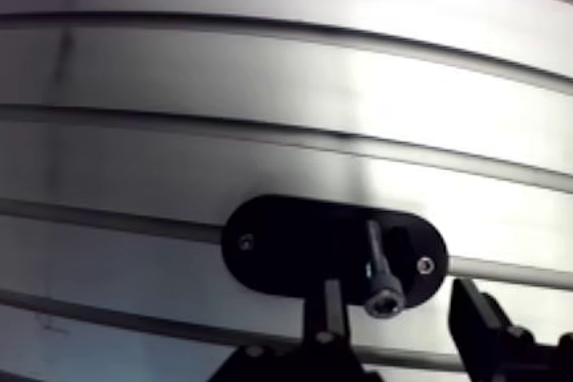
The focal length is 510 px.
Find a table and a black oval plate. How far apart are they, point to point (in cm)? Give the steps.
Table: pixel (149, 155), depth: about 23.1 cm
Black oval plate: pixel (280, 248), depth: about 22.7 cm
Offset in the image plane: about 7.7 cm
Depth offset = 23.1 - 22.7 = 0.4 cm
Distance = sqrt(offset in the image plane^2 + depth offset^2) = sqrt(7.7^2 + 0.4^2) = 7.7 cm
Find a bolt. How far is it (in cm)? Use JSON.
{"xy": [378, 268], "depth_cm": 19.6}
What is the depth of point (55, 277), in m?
0.241
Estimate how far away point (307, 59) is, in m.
0.224
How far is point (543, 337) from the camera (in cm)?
24.7
